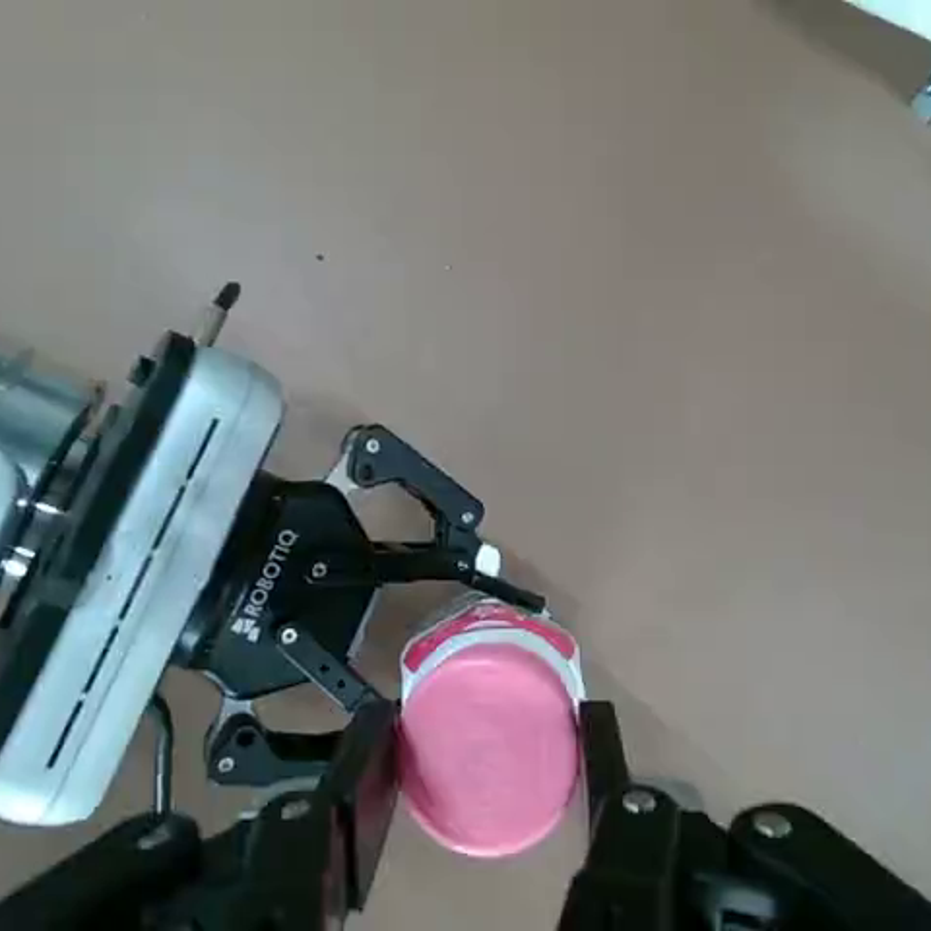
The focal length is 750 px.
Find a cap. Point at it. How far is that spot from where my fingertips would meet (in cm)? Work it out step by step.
Where the fingertips would meet: at (491, 731), depth: about 15.6 cm
Cap: at (485, 745), depth: about 15.0 cm
Forward = object depth - fingertip depth = 15.0 - 15.6 = -0.6 cm
Right of the fingertips: about -0.1 cm
Down from the fingertips: about 0.1 cm
Distance = sqrt(forward^2 + right^2 + down^2) = sqrt((-0.6)^2 + (-0.1)^2 + 0.1^2) = 0.6 cm
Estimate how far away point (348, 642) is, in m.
0.279
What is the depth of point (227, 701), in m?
0.266
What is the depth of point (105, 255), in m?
0.398
